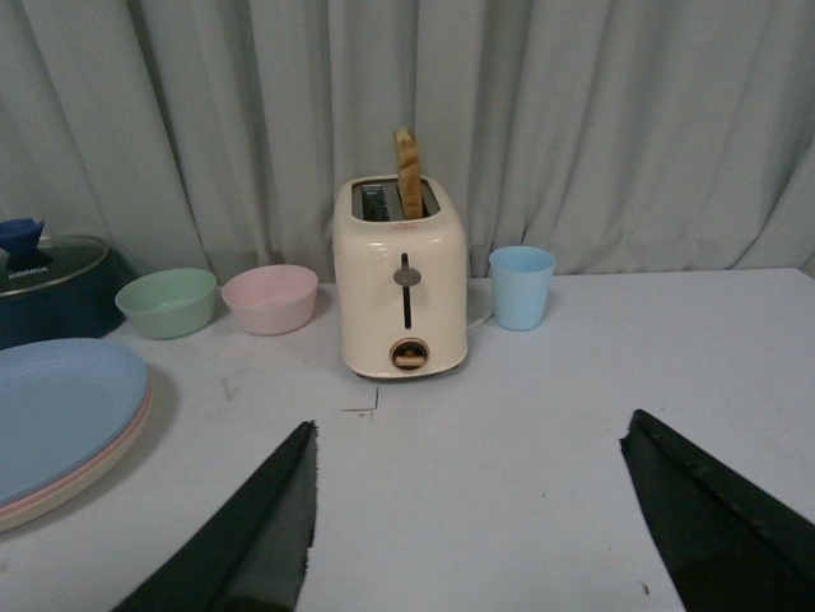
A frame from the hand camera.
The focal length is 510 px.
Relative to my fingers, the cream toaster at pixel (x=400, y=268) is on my left.
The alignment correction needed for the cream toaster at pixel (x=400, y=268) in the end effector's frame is 1.6 cm left and 12.7 cm down.
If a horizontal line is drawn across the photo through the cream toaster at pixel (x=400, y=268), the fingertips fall below it.
